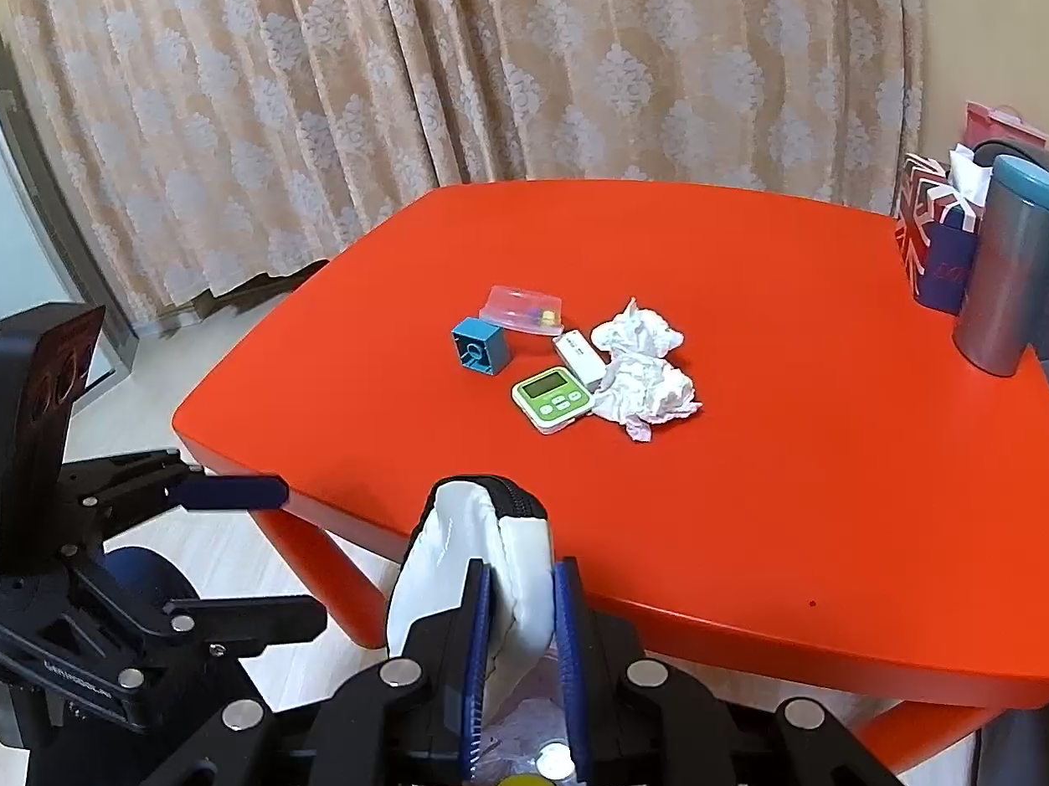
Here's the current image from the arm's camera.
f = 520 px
I'm about to grab the timer. How wide is it? Give it in millimeters. Leave out the unit.
42
distance from camera to the white padded zip pouch? Give it in millimeters. Leave out the unit.
154
Taking depth into account, what's the distance between the timer at pixel (553, 400) and the tissue at pixel (638, 369)? Give it in millimeters. Leave out the unit.
57
